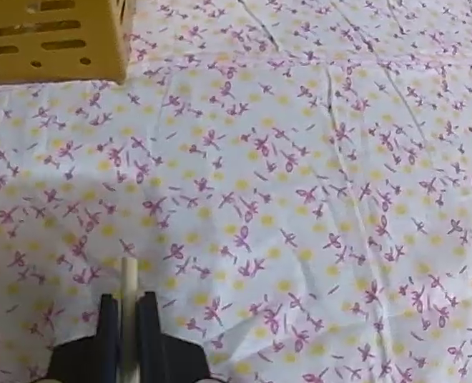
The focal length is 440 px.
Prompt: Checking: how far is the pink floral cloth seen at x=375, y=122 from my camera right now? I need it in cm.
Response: It's 18.5 centimeters away.

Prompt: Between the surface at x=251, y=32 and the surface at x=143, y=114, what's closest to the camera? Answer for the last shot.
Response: It looks like the surface at x=143, y=114 is nearer.

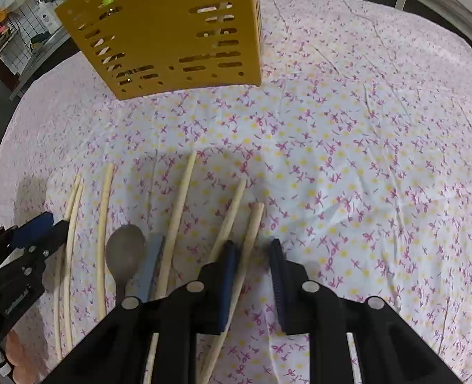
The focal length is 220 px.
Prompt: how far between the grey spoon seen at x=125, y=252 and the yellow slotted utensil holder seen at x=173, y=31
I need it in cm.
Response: Just about 16.0 centimeters.

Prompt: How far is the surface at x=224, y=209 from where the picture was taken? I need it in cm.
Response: Roughly 13.6 centimeters.

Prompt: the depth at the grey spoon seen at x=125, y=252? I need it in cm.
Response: Estimated at 13.5 centimeters.

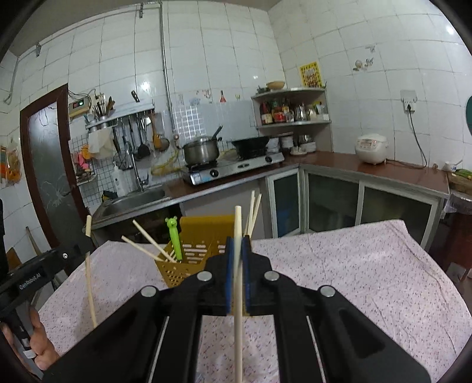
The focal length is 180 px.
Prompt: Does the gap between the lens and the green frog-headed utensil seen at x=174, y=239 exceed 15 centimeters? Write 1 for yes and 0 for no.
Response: 1

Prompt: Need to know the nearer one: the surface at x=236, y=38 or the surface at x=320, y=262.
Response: It's the surface at x=320, y=262.

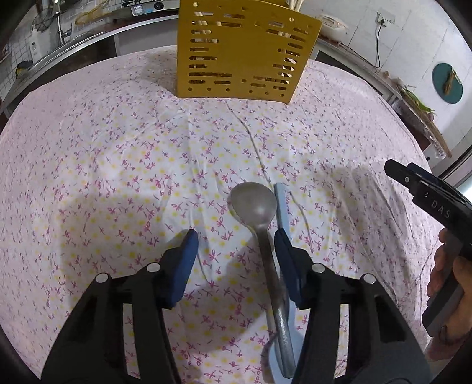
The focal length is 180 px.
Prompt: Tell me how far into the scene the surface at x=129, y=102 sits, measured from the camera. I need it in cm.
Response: Its depth is about 17.5 centimeters.

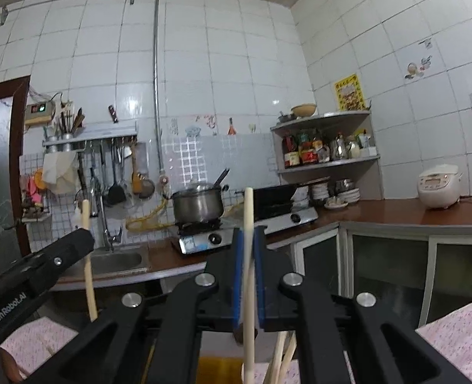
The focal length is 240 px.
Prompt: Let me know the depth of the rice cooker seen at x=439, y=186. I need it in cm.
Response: Depth: 79.6 centimeters.

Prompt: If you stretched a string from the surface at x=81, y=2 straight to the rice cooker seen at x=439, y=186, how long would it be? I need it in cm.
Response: Close to 258.4 centimeters.

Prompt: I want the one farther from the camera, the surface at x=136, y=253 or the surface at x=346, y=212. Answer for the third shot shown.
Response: The surface at x=346, y=212 is the farther one.

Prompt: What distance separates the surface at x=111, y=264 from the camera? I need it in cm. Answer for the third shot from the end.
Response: 43.6 centimeters, roughly.

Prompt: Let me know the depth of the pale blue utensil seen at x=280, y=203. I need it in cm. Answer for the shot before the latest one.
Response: Roughly 14.7 centimeters.

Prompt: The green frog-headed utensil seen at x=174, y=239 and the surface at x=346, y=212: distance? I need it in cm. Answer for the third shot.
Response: Looks like 116.3 centimeters.

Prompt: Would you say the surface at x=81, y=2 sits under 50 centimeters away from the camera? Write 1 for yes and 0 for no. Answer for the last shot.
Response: 0

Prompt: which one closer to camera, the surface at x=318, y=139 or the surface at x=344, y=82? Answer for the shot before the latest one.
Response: The surface at x=318, y=139 is closest.

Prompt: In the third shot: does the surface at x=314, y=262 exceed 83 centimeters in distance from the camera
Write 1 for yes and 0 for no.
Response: 0

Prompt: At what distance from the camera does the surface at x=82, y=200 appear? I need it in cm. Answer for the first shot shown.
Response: 15.6 centimeters.

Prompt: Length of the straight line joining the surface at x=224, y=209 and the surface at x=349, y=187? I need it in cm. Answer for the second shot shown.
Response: Roughly 8.2 centimeters.

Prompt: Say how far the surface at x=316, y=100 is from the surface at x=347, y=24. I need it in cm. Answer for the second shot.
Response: Roughly 15.6 centimeters in a straight line.

